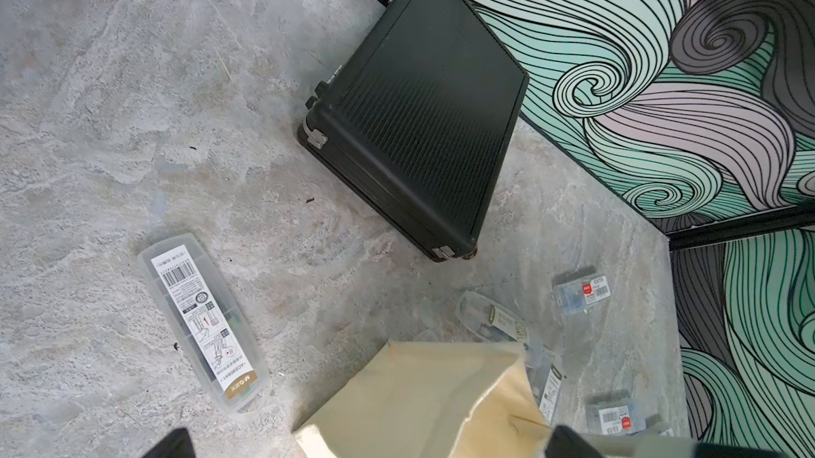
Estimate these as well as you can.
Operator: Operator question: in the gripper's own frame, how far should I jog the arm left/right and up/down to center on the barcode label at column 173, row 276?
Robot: 146 mm to the left / 61 mm down.
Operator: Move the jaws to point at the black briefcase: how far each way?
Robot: 38 mm to the right / 12 mm up.
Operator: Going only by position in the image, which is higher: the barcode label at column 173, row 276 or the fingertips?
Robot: The barcode label at column 173, row 276.
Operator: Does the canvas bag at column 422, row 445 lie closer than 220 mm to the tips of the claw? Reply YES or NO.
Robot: YES.
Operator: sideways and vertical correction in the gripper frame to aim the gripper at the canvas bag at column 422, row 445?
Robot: 31 mm to the right / 115 mm down.
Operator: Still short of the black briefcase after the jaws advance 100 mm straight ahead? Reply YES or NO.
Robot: YES.
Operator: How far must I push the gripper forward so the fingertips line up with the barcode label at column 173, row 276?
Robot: 165 mm.
